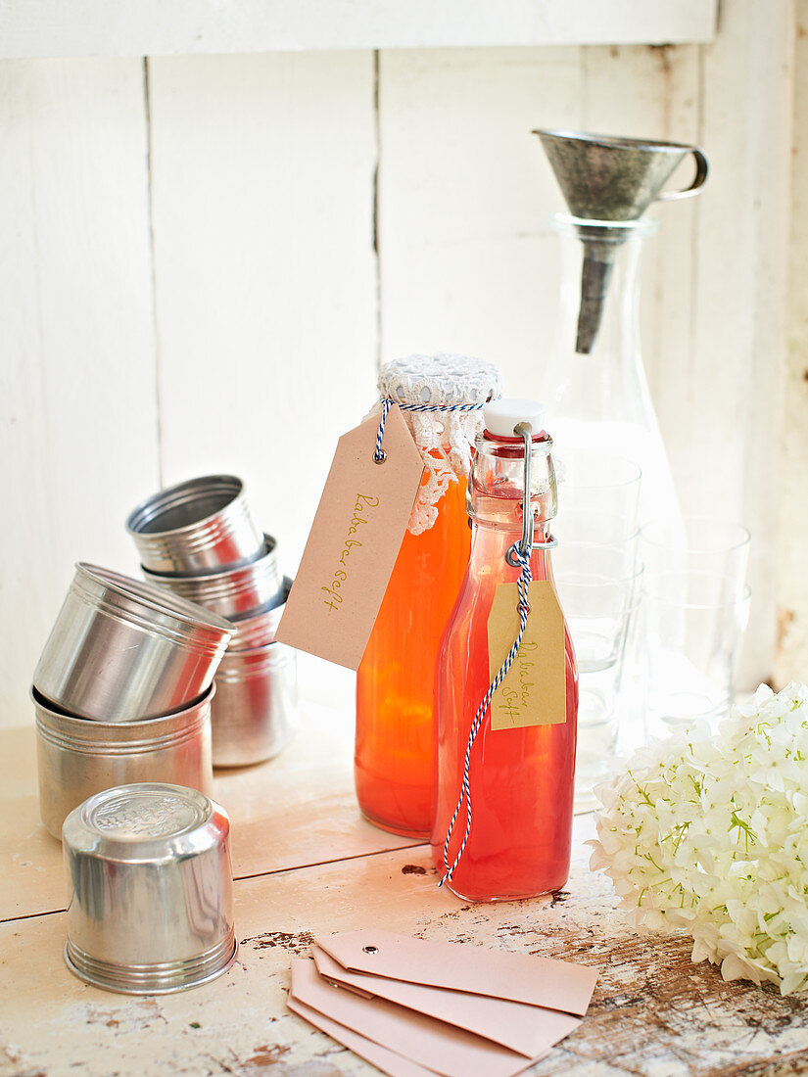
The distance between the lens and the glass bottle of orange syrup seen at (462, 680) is 27.1 in.
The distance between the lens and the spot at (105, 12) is 30.8 in.
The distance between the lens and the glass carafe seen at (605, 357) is 33.6 in.
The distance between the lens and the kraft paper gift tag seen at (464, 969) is 25.8 in.
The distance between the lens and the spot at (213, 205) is 35.3 in.
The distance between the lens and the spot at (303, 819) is 30.4 in.
